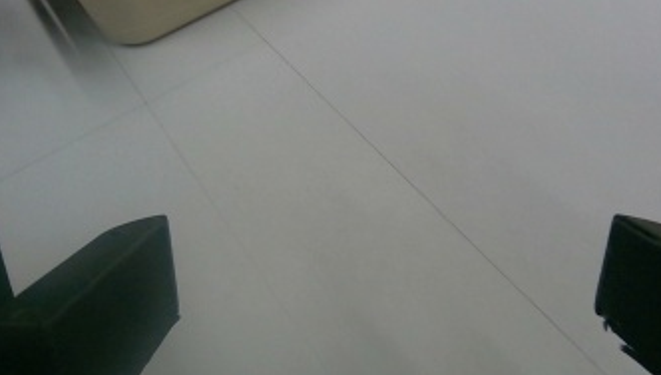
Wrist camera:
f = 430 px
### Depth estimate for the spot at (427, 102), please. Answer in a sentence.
The spot at (427, 102) sits 26.6 centimeters from the camera.

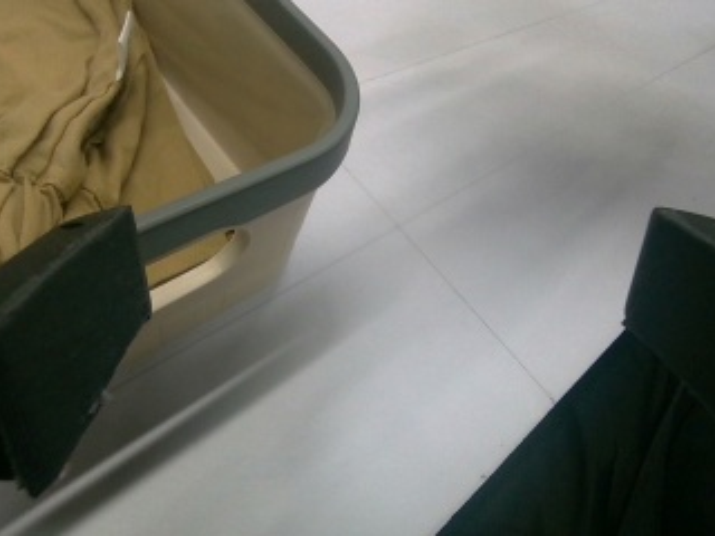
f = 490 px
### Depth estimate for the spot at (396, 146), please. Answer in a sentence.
The spot at (396, 146) sits 26.9 centimeters from the camera.

